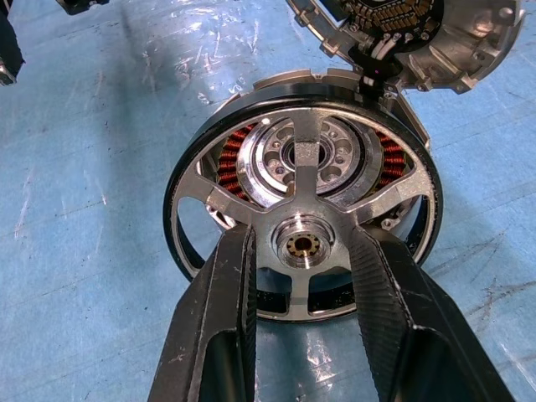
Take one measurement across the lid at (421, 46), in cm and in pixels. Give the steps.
Actual size ≈ 5.2 cm
Opposite edges: (321, 46), (511, 46)
Apparent size = 511 - 321 = 190 px
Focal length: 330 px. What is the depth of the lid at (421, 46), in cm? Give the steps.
Depth = focal length · actual size / apparent size = 330 · 5.2 / 190 = 9.0 cm
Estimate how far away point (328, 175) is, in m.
0.110
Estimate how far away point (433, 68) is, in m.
0.096
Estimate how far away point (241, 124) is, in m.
0.086
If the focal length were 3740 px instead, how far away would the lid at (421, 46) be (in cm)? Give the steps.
Depth = focal length · actual size / apparent size = 3740 · 5.2 / 190 = 102.4 cm
